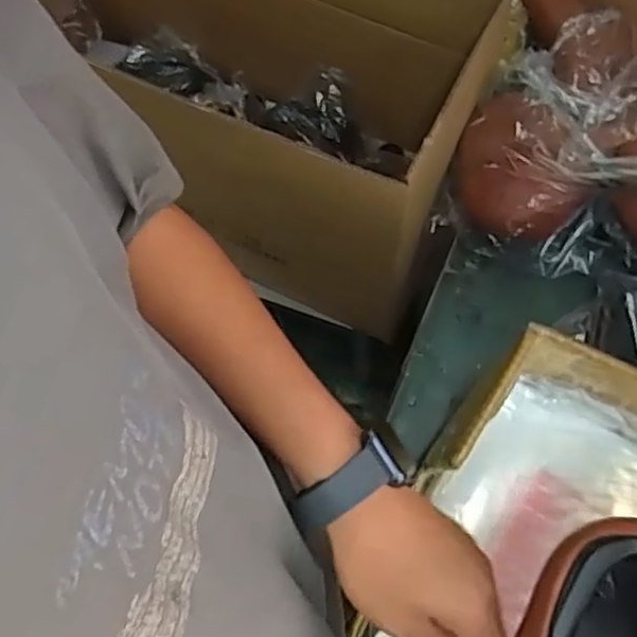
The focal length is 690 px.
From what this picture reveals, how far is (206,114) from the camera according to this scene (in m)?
0.689

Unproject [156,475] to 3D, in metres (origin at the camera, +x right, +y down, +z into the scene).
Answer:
(-0.058, 0.055, 0.266)

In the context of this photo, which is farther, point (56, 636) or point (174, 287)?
point (174, 287)

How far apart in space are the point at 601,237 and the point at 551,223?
0.275 feet

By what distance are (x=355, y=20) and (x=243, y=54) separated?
24.7 cm

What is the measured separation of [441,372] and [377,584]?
43.5cm

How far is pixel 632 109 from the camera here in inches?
27.85

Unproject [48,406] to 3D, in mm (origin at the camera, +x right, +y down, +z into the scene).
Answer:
(-85, 26, 232)

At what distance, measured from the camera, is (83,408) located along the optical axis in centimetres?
24.2

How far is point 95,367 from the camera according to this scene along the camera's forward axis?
0.253 meters

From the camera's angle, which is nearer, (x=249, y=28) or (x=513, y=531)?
(x=513, y=531)

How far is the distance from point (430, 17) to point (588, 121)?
0.865 feet

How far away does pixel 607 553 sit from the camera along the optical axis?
15.33 inches

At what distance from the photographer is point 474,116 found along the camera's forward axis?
2.688 ft

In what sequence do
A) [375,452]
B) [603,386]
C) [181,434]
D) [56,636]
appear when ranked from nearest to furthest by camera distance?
[56,636] < [181,434] < [375,452] < [603,386]

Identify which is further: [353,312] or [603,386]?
[353,312]

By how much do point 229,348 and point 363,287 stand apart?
597 millimetres

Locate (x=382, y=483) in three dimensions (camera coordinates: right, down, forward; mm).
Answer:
(37, 92, 413)

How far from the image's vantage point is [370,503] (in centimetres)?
41.0

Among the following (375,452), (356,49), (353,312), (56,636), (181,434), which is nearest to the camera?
(56,636)

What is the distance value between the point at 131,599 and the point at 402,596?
19.1 cm

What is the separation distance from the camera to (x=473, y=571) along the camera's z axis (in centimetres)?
41.5

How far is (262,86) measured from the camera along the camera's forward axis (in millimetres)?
1121
